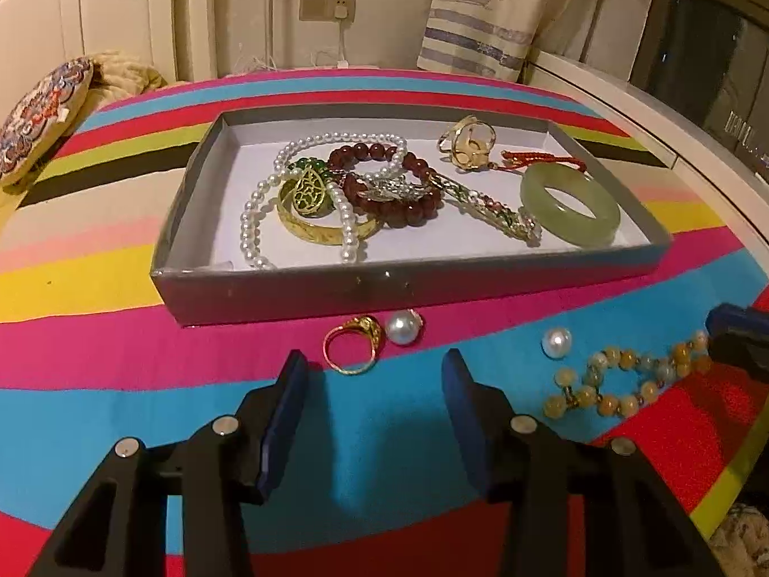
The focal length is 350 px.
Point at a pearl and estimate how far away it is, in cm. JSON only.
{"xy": [403, 326], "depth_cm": 13.6}
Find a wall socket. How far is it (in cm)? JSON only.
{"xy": [315, 7], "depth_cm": 83.3}
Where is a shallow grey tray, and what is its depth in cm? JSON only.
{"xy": [199, 295], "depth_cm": 12.3}
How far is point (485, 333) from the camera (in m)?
0.149
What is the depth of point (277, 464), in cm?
7.3
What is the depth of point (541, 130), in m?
0.283
